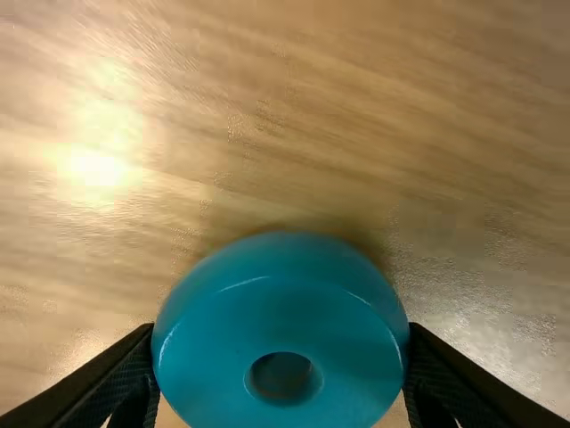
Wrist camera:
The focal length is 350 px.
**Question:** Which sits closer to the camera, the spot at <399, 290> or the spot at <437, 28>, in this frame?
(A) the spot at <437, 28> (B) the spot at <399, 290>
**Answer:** A

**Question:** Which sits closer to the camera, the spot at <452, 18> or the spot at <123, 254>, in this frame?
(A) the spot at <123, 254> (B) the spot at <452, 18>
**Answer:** B

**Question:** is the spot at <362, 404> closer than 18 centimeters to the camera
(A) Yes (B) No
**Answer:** A

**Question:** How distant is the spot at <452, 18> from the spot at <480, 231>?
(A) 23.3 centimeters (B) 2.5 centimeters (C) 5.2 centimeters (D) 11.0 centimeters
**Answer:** C

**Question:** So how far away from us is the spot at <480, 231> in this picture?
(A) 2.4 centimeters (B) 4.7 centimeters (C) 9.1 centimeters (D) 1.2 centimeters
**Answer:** C

